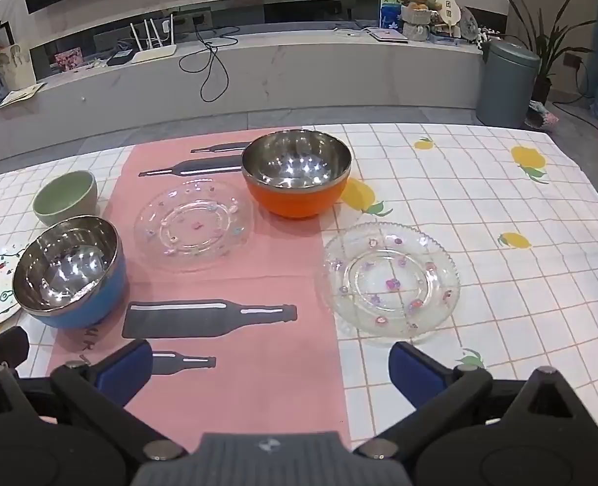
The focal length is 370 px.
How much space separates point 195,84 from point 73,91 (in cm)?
56.8

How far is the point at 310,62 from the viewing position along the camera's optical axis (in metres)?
1.404

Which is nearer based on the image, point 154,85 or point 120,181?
point 120,181

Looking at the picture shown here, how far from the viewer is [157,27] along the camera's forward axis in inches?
53.69

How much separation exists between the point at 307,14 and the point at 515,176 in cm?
142.6

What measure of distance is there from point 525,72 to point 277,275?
1498 mm

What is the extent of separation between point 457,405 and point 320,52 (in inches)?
60.80

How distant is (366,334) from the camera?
33.0cm

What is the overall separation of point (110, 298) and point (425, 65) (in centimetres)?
158.8

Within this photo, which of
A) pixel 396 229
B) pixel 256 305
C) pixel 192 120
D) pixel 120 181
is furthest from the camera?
pixel 192 120

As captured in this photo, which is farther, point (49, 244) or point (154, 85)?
point (154, 85)

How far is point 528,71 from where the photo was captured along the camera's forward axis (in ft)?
3.972

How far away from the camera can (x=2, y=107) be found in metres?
1.258

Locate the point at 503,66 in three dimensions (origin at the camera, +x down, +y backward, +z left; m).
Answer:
(-0.751, -1.259, -0.882)

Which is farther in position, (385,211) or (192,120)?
(192,120)

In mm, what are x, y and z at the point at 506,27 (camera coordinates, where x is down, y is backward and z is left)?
(-1168, -1509, -1144)

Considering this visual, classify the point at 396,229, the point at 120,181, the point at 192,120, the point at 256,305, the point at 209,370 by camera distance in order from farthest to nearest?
the point at 192,120
the point at 120,181
the point at 396,229
the point at 256,305
the point at 209,370

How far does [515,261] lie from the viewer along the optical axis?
0.389 metres

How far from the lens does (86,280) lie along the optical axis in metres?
0.336

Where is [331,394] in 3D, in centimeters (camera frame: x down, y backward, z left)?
(12.6, -28.9, -2.9)

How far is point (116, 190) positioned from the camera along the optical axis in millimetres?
493

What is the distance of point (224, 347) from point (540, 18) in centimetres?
212.9

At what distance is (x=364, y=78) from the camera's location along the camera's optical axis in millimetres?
1472
